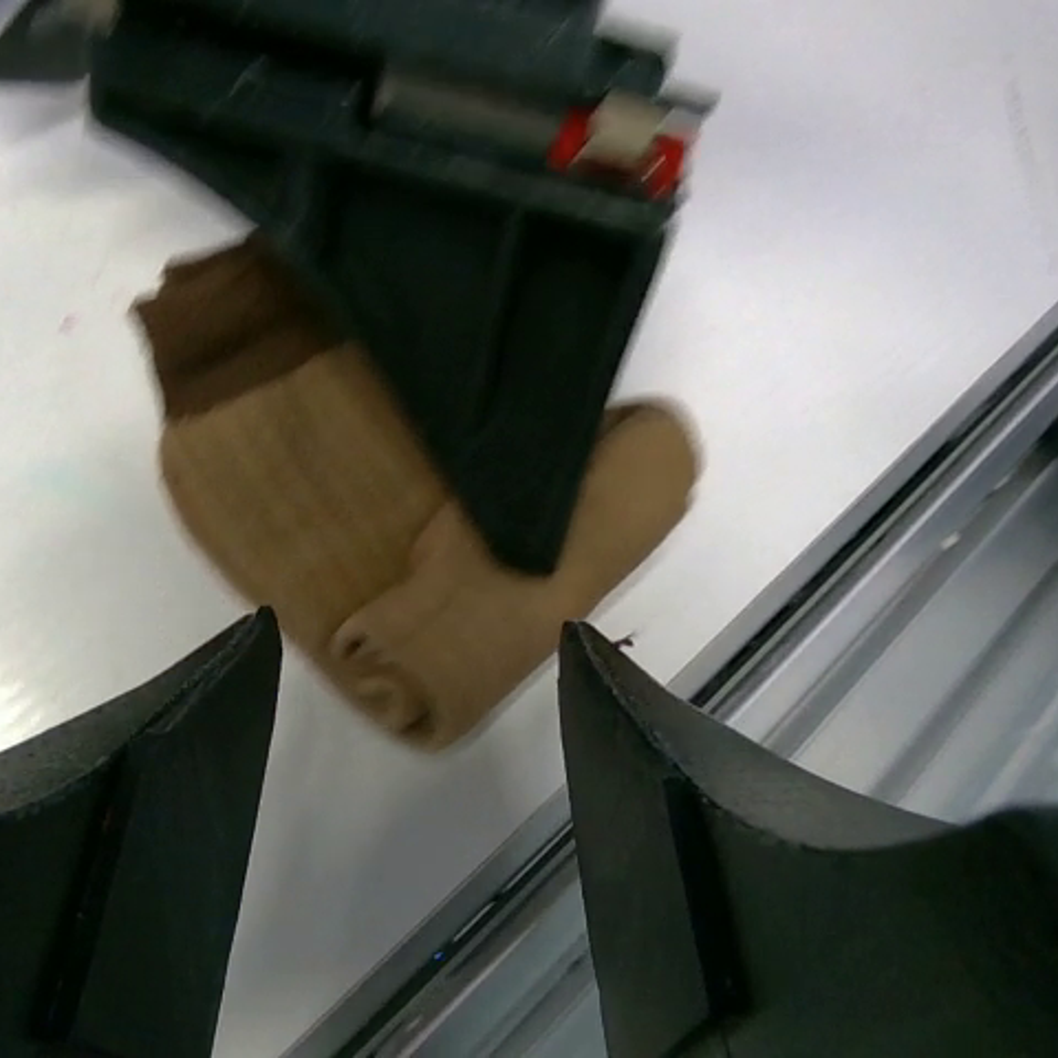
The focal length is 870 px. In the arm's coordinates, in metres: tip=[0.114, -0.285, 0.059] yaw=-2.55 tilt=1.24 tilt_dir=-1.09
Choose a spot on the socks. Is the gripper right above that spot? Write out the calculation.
Socks: at (347, 532)
Where the gripper would land: (391, 656)
Offset right in the image ≈ -0.009 m
Offset up in the image ≈ 0.026 m
Image right, in the arm's axes = (cos(yaw), sin(yaw)) = (cos(-2.55), sin(-2.55)) = (-0.830, -0.558)
Image up, in the arm's axes = (-sin(yaw), cos(yaw)) = (0.558, -0.830)
Move = offset right × image right + offset up × image up = -0.009 × (-0.830, -0.558) + 0.026 × (0.558, -0.830) = (0.022, -0.017) m
Target = tip + move = (0.114, -0.285) + (0.022, -0.017) = (0.136, -0.302) m
Length of the move = √(0.022² + (-0.017)²) = 0.028 m
Lined up (within 0.02 m)? 0.028 ≥ 0.02, so no
